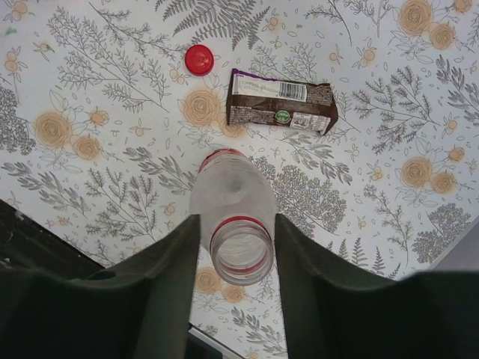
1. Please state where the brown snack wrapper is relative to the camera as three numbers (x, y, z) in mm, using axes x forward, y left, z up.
(322, -21, 90)
